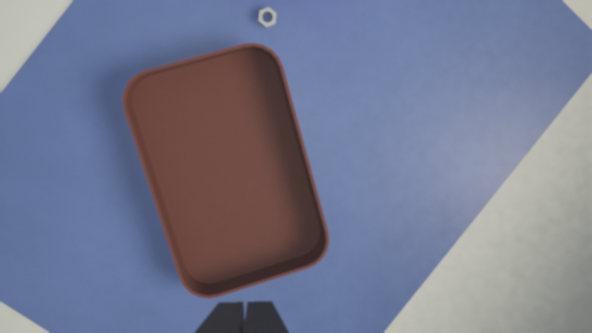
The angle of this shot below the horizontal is 79°.
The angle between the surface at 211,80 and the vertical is 90°.
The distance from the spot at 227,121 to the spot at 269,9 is 11 cm.
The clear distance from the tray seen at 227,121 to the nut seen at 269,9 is 2 cm.
